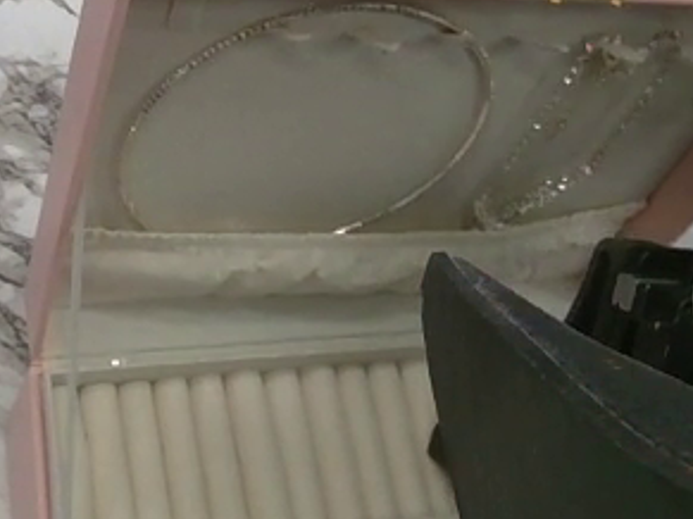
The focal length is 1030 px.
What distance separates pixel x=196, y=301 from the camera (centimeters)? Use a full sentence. The estimated depth of pixel x=196, y=301 from the camera is 35.2 cm.
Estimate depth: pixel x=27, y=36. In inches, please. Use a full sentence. Seen from the camera, pixel x=27, y=36 lies at a depth of 18.5 in.
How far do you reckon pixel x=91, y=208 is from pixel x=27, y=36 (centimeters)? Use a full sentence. Pixel x=91, y=208 and pixel x=27, y=36 sit about 20.5 cm from each other.
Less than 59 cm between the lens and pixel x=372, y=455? yes
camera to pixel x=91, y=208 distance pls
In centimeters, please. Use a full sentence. Looking through the camera, pixel x=91, y=208 is about 30.3 cm away.
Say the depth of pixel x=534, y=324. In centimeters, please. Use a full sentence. The distance between the lens and pixel x=534, y=324 is 11.9 cm.
